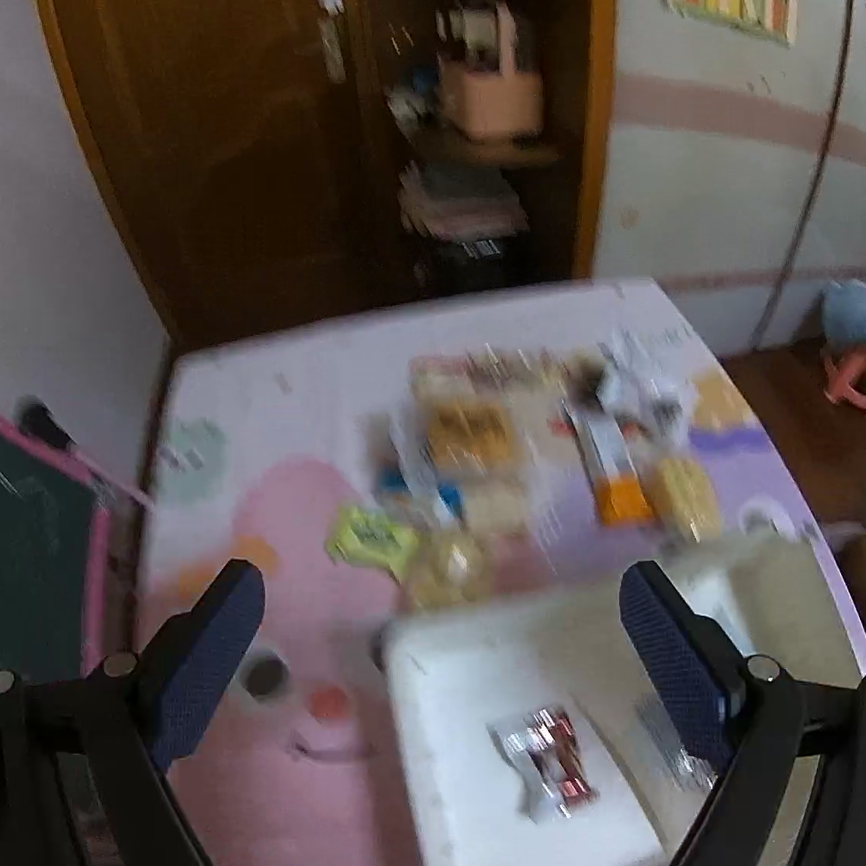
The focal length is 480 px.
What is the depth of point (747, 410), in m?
0.45
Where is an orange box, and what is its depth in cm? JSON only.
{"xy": [618, 486], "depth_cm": 39.5}
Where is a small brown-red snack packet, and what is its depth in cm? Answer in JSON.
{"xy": [549, 761], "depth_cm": 27.3}
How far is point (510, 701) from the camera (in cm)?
31.1
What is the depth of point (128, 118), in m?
0.94
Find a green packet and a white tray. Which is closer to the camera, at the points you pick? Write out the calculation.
Green packet: at (372, 538), depth ≈ 39.0 cm
White tray: at (479, 827), depth ≈ 25.4 cm
Depths: 25.4 < 39.0
Answer: white tray
